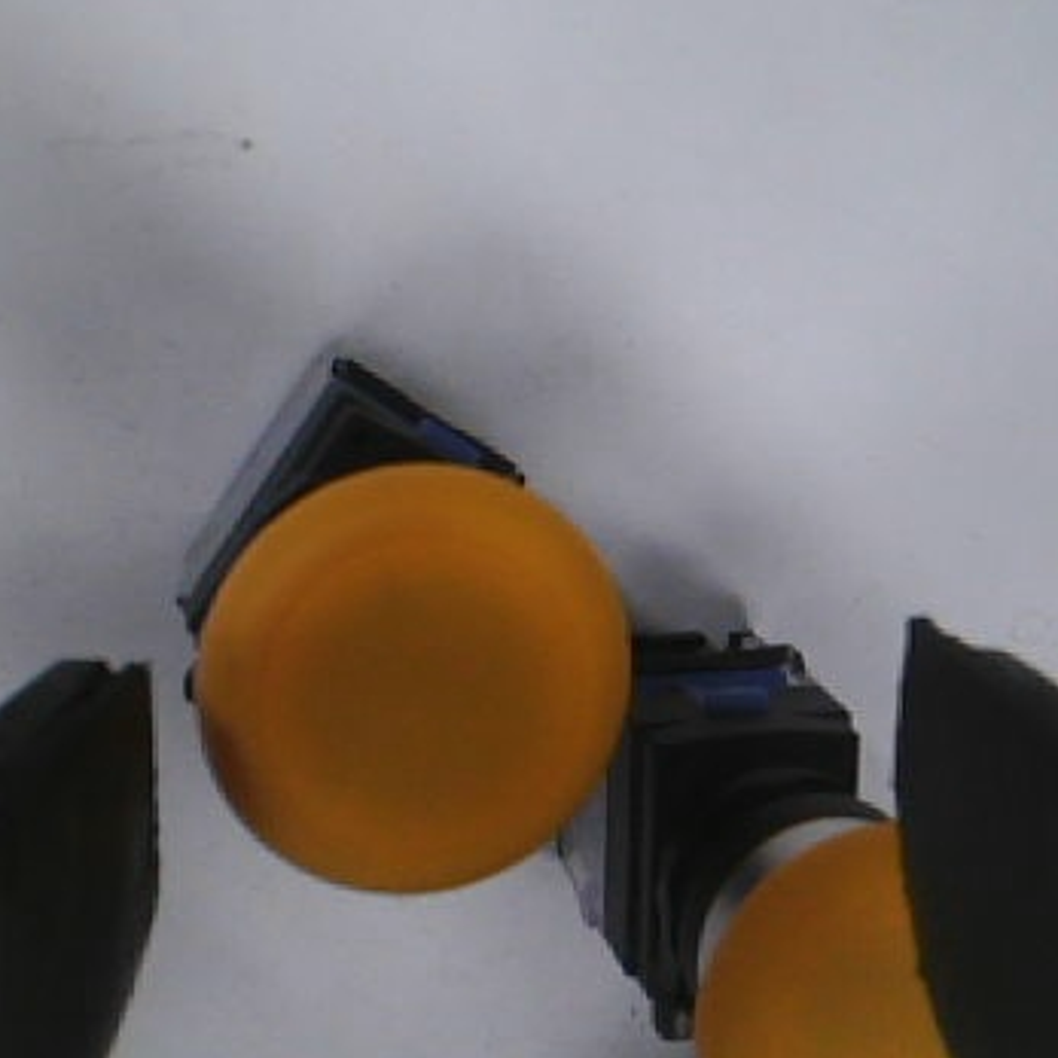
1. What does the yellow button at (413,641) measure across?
Maybe 3.9 cm.
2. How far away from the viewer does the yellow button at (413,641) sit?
Its depth is about 13.1 cm.
